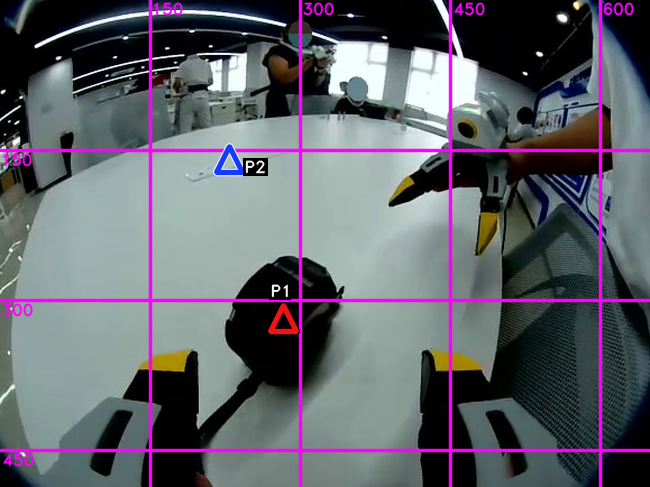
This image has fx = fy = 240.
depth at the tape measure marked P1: 12.7 centimetres
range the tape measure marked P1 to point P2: 54.7 centimetres
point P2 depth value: 55.4 centimetres
